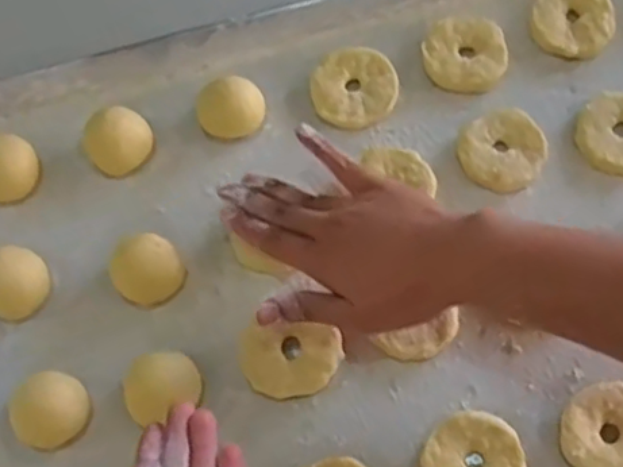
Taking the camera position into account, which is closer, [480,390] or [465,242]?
[465,242]

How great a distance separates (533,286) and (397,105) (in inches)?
8.39

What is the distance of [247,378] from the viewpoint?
467mm

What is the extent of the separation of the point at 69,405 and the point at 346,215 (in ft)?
0.649

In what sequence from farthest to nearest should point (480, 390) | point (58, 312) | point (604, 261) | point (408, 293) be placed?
point (58, 312)
point (480, 390)
point (408, 293)
point (604, 261)

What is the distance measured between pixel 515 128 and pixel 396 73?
0.092 m

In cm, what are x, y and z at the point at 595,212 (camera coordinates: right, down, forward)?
(18.4, -1.4, 49.6)

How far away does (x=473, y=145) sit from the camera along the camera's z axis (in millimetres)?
512

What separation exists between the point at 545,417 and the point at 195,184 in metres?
0.273

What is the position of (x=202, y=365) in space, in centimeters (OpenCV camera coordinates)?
(-6.7, 8.2, 47.9)

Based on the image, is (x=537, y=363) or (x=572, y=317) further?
(x=537, y=363)

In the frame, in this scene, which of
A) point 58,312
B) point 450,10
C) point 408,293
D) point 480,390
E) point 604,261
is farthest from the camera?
point 450,10

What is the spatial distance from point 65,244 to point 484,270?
0.282 m

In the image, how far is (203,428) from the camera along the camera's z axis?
391mm

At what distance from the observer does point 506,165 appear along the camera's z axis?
19.88 inches

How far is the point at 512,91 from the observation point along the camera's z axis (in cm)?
54.4

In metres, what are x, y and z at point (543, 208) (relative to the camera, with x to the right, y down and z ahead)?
(0.153, -0.016, 0.503)

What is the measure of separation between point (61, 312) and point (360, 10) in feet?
0.949

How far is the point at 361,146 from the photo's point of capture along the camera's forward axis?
0.532 m

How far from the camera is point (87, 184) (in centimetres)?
53.8

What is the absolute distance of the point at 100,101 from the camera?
55.1 cm

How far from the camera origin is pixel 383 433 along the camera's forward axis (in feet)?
1.484

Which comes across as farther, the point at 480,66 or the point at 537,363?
the point at 480,66
